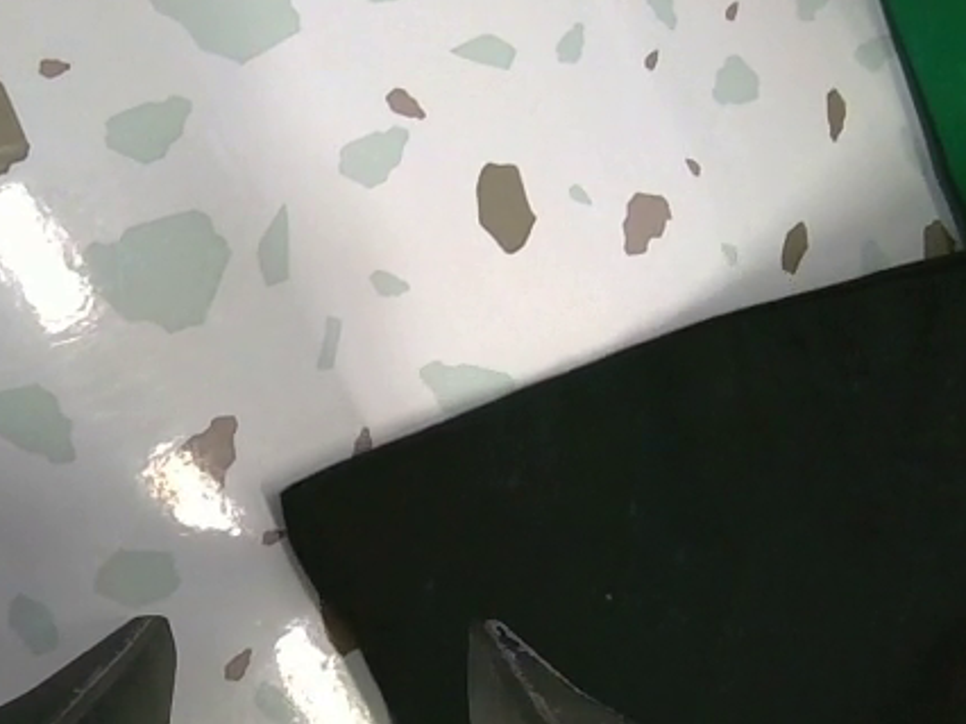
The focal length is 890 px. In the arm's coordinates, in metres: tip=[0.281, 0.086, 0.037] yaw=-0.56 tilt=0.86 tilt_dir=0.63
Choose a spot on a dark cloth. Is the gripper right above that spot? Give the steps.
Dark cloth: at (776, 527)
Going straight down, the gripper lands at: (262, 608)
Gap right in the image ≈ 0.133 m
Gap up in the image ≈ 0.012 m
Image right, in the arm's axes = (cos(yaw), sin(yaw)) = (cos(-0.56), sin(-0.56)) = (0.847, -0.531)
Image up, in the arm's axes = (-sin(yaw), cos(yaw)) = (0.531, 0.847)
Move = gap right × image right + gap up × image up = 0.133 × (0.847, -0.531) + 0.012 × (0.531, 0.847) = (0.119, -0.060) m
New position = tip + move = (0.281, 0.086) + (0.119, -0.060) = (0.400, 0.026) m
Distance to move = √(0.119² + (-0.060)²) = 0.133 m
Lined up (within 0.02 m)? 0.133 ≥ 0.02, so no
